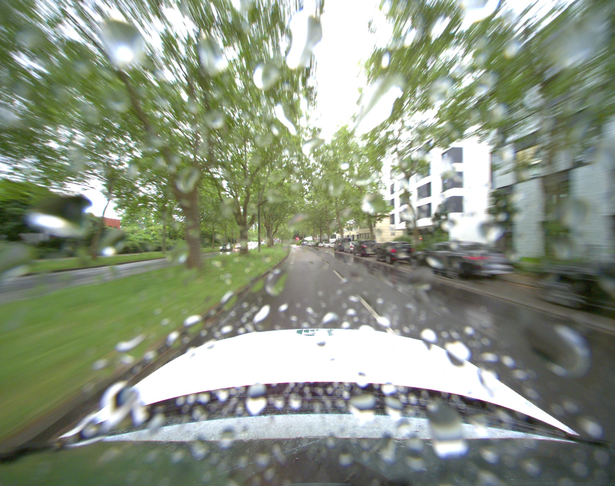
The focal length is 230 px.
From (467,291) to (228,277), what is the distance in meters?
7.72

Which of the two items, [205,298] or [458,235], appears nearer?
[205,298]

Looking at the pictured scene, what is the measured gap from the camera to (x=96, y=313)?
158 inches

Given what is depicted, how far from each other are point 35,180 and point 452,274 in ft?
100

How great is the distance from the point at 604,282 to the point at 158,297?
9.18 meters

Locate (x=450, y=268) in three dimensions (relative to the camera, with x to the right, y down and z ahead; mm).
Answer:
(5394, 1027, 8964)

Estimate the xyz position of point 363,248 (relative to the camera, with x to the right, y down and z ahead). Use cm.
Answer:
(483, 65, 2157)

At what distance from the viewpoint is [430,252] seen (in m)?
10.3

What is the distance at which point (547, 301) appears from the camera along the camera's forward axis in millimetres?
5406

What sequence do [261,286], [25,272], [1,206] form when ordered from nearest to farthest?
[261,286], [25,272], [1,206]

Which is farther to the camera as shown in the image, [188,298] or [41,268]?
[41,268]

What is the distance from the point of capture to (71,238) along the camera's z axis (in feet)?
93.0

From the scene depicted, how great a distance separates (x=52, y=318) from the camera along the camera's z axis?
401cm

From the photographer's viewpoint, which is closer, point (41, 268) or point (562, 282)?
point (562, 282)

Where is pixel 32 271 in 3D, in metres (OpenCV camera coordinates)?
(-16.20, 1.73, 13.35)

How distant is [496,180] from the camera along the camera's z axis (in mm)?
22323

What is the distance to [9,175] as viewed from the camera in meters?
13.3

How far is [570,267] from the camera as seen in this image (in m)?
4.88

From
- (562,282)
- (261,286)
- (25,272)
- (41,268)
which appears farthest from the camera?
(41,268)

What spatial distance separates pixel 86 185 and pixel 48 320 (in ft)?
68.5

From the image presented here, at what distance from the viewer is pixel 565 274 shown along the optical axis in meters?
4.88

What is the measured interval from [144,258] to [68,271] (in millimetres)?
8359

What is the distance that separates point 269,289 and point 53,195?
25.5 meters
